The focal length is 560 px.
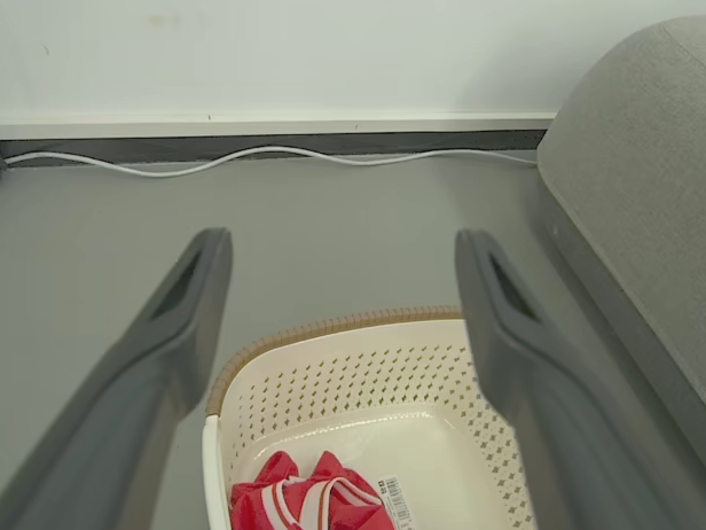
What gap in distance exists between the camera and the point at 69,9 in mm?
481

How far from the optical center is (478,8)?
62.2 centimetres

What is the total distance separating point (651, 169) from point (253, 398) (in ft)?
1.307

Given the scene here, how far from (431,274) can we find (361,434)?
209 mm

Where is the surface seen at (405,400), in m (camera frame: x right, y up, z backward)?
(0.046, -0.122, -0.521)

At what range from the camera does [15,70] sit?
51.0 centimetres

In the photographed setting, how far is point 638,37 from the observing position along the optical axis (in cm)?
54.5

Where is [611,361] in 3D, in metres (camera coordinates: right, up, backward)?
(0.273, -0.102, -0.620)

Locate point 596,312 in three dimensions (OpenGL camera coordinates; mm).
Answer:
(274, -53, -657)

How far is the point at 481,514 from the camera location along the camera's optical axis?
1.626ft

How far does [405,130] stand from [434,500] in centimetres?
43.9

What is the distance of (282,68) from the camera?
0.605m

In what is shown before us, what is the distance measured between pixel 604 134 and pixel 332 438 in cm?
38.6

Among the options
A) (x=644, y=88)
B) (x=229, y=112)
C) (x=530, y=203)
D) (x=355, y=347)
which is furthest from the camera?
(x=530, y=203)

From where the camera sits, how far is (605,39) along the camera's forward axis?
718mm

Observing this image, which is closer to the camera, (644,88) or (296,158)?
(644,88)

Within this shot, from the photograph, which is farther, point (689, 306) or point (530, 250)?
point (530, 250)

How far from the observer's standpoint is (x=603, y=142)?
0.556 metres

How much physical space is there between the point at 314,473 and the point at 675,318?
0.339 meters

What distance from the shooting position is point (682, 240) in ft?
1.615

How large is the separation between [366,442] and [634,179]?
342mm

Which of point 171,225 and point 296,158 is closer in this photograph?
point 171,225

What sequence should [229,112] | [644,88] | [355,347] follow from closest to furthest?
1. [355,347]
2. [644,88]
3. [229,112]
